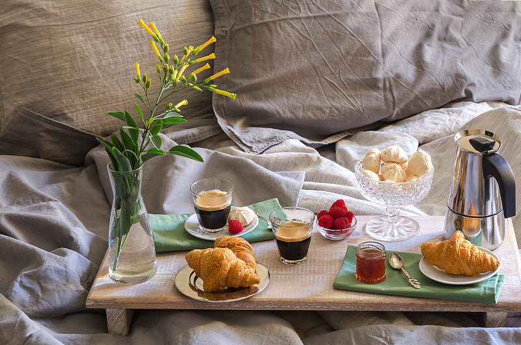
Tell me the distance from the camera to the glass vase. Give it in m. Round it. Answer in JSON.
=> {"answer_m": 1.3}
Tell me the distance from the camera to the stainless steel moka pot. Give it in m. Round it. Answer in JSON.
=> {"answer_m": 1.4}
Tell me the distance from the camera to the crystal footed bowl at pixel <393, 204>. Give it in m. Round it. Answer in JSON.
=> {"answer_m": 1.4}
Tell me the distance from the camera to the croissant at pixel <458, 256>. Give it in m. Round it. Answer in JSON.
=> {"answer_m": 1.3}
